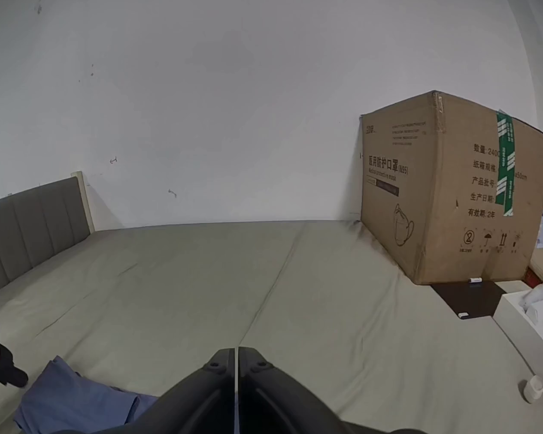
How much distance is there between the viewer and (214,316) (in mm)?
475

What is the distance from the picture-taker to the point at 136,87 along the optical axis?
1.019 metres

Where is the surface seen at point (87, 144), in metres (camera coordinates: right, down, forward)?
(-1.021, -0.461, 1.094)

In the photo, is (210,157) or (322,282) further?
(210,157)

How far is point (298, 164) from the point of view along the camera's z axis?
1122 mm

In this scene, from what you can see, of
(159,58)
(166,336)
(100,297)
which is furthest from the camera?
(159,58)

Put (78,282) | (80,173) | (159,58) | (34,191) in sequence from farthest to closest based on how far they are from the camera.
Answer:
1. (80,173)
2. (159,58)
3. (34,191)
4. (78,282)

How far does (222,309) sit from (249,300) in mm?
68

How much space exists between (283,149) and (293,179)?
5.73 inches

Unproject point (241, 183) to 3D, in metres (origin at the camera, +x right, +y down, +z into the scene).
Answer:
(-0.140, -0.160, 1.150)

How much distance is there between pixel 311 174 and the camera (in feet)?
3.712

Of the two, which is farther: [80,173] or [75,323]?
[80,173]

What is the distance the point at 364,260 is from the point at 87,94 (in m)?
1.589

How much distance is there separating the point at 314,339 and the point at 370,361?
0.372ft

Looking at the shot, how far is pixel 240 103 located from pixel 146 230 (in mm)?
777

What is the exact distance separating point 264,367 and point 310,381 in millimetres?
309

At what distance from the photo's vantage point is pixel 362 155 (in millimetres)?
1094

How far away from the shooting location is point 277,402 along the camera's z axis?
0.203ft

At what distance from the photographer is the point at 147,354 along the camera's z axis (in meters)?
0.355

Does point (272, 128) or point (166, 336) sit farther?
point (272, 128)

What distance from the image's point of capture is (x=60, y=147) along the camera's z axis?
1.093 meters

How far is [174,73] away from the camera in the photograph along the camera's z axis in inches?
39.66

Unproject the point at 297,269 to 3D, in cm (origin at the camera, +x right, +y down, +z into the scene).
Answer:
(7.5, 14.7, 68.3)
